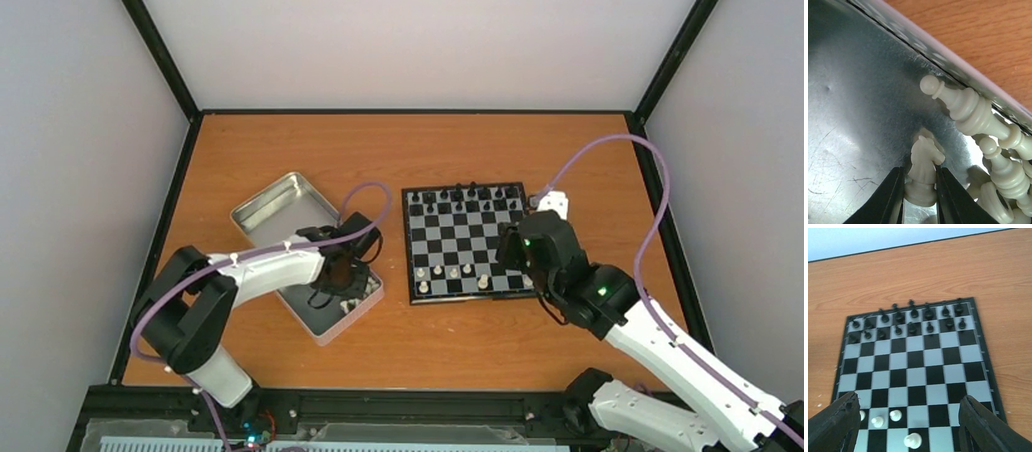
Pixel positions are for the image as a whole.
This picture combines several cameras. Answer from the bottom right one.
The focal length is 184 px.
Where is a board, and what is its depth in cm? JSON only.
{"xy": [935, 374], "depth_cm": 30.5}
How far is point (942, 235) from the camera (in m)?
0.527
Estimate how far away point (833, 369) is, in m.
0.371
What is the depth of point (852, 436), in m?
0.084
